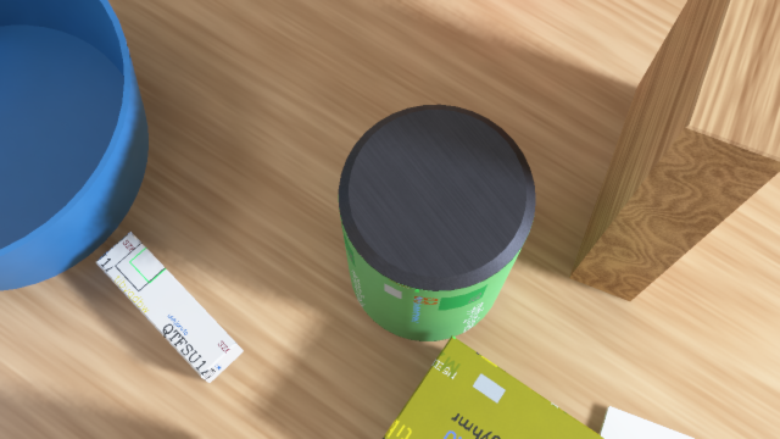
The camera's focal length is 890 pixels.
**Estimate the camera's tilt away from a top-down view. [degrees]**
18

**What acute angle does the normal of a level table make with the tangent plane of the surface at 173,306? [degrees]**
90

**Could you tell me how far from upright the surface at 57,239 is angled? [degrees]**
8

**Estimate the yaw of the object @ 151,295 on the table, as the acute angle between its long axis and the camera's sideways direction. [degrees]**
45

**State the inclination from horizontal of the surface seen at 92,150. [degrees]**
0

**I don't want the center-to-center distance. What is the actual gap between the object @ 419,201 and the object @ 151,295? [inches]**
2.3

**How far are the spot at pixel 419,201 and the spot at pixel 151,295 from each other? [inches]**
5.9

